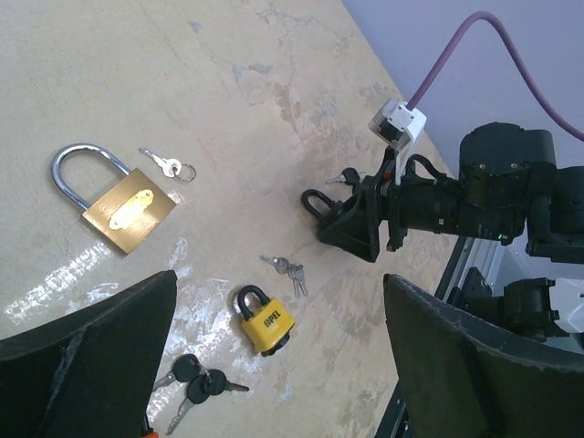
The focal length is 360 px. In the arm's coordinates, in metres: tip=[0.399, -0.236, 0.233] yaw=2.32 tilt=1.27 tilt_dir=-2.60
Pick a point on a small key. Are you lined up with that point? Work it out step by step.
Small key: pixel (215, 385)
Going straight down, the gripper lands at: (149, 320)
Offset right in the image ≈ 0.066 m
Offset up in the image ≈ -0.055 m
Image right, in the arm's axes = (cos(yaw), sin(yaw)) = (cos(2.32), sin(2.32)) = (-0.681, 0.732)
Image up, in the arm's axes = (-sin(yaw), cos(yaw)) = (-0.732, -0.681)
Move = offset right × image right + offset up × image up = 0.066 × (-0.681, 0.732) + (-0.055) × (-0.732, -0.681) = (-0.005, 0.086) m
Target = tip + move = (0.399, -0.236) + (-0.005, 0.086) = (0.394, -0.150) m
Distance to move = √((-0.005)² + 0.086²) = 0.086 m
Lined up (within 0.02 m)? 0.086 ≥ 0.02, so no
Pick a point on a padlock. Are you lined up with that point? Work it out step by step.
Padlock: pixel (129, 212)
Going straight down, the gripper lands at: (149, 320)
Offset right in the image ≈ -0.034 m
Offset up in the image ≈ 0.089 m
Image right, in the arm's axes = (cos(yaw), sin(yaw)) = (cos(2.32), sin(2.32)) = (-0.681, 0.732)
Image up, in the arm's axes = (-sin(yaw), cos(yaw)) = (-0.732, -0.681)
Move = offset right × image right + offset up × image up = -0.034 × (-0.681, 0.732) + 0.089 × (-0.732, -0.681) = (-0.042, -0.085) m
Target = tip + move = (0.399, -0.236) + (-0.042, -0.085) = (0.357, -0.321) m
Distance to move = √((-0.042)² + (-0.085)²) = 0.095 m
Lined up (within 0.02 m)? 0.095 ≥ 0.02, so no
